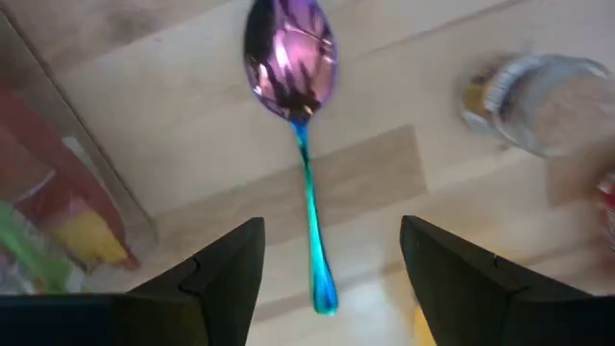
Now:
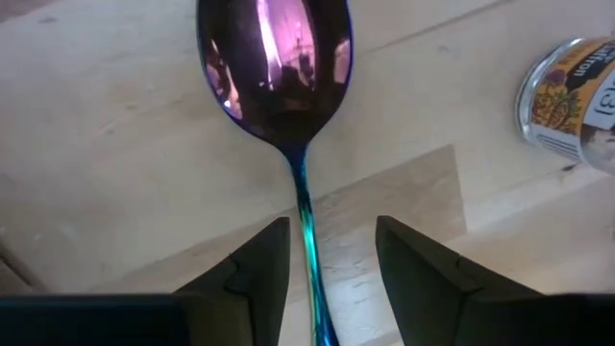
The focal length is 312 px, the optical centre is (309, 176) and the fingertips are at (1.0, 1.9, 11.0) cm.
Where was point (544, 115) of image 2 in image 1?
[469, 105]
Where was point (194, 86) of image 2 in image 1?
[239, 79]
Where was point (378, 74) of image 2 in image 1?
[359, 74]
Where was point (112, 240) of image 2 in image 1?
[182, 180]
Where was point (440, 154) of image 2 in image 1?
[404, 130]
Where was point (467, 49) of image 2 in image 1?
[419, 59]
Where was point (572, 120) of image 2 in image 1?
[479, 106]
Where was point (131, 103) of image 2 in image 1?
[200, 89]
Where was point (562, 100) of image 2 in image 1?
[477, 94]
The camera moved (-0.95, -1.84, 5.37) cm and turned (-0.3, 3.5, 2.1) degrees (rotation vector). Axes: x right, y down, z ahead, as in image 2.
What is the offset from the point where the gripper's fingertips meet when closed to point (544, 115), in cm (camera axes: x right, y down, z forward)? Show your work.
In image 1: (469, 105)
Lens distortion: small
Without the rotation = (469, 105) rotated by (0.3, -3.5, -2.1) degrees = (443, 100)
Disparity in x = 443 - 544 = -101 px
Pixels from centre = 443 - 309 = 134 px
Depth = (focal length * move right - pixels from centre * move ahead) / disparity = (312 * (-0.95) - 134 * 5.37) / (-101) = (-296.4 - 719.58) / (-101) = -1015.98 / (-101) = 10.1 cm
Right of the camera = (x - centre x) * depth / focal length = (544 - 309) * 10.1 / 312 = 7.6 cm
Down from the camera = (y - centre y) * depth / focal length = (115 - 176) * 10.1 / 312 = -2.0 cm
From the fingertips = (right, down, depth) - fingertips = (7.6, -2.0, 10.1) - (1.0, 1.9, 11.0) = (6.6, -3.9, -0.9) cm
Is that point where the fingertips would close? no
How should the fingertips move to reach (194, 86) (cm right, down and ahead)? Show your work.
In image 1: (239, 79)
Lens distortion: small
Without the rotation = (239, 79) rotated by (0.3, -3.5, -2.1) degrees = (215, 79)
Disparity in x = 215 - 194 = 21 px
Pixels from centre = 215 - 309 = -94 px
Depth = (focal length * move right - pixels from centre * move ahead) / disparity = (312 * (-0.95) - (-94) * 5.37) / 21 = (-296.4 - (-504.78)) / 21 = 208.38 / 21 = 9.9 cm
Right of the camera = (x - centre x) * depth / focal length = (194 - 309) * 9.9 / 312 = -3.6 cm
Down from the camera = (y - centre y) * depth / focal length = (86 - 176) * 9.9 / 312 = -2.9 cm
From the fingertips = (right, down, depth) - fingertips = (-3.6, -2.9, 9.9) - (1.0, 1.9, 11.0) = (-4.6, -4.8, -1.1) cm
Is that point where the fingertips would close? no
